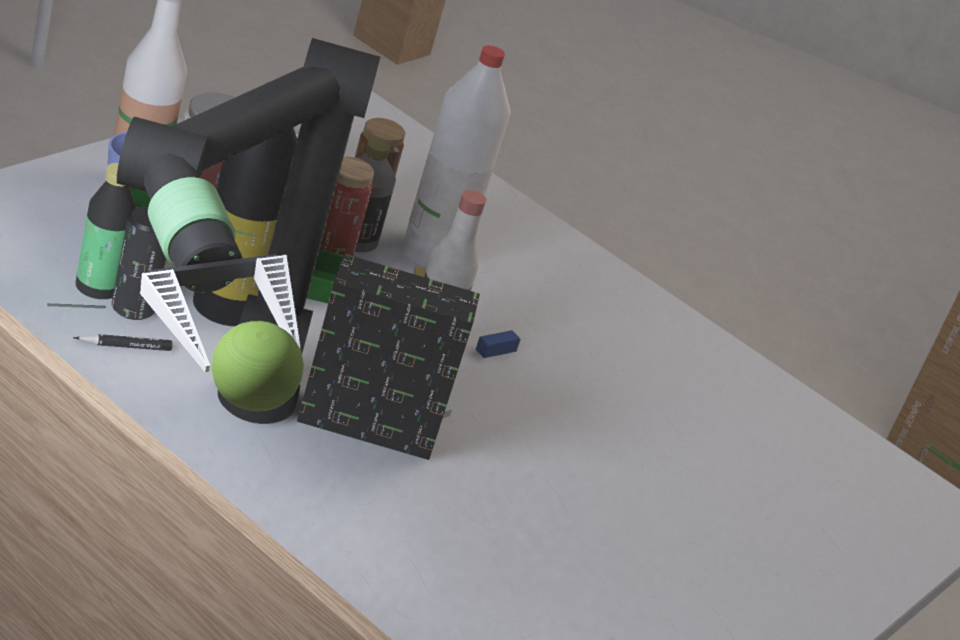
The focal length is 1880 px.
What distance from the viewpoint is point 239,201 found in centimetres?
218.9

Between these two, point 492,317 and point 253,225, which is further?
point 492,317

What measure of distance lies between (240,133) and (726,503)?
76.2 centimetres

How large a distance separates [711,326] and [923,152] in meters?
2.513

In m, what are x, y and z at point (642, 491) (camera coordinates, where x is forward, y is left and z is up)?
(2.235, -0.193, -0.204)

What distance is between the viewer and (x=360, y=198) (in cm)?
238.1

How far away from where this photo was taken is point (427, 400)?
6.988ft

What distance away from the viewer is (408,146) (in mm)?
2766

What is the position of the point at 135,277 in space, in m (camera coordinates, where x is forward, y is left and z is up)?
(2.207, 0.405, 0.050)

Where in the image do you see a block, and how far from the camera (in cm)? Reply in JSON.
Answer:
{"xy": [498, 344], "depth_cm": 237.2}

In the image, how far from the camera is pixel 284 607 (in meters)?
1.690

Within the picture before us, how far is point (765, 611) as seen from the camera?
2114 millimetres

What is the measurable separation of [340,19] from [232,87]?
52.1 centimetres

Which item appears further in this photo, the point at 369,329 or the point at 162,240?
the point at 369,329

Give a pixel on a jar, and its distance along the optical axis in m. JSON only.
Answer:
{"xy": [348, 207], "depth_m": 2.382}

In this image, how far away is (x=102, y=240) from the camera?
221.4 centimetres

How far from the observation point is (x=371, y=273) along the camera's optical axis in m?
2.094

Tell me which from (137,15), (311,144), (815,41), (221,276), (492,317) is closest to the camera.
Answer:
(221,276)

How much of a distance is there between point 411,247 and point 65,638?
78.8 centimetres
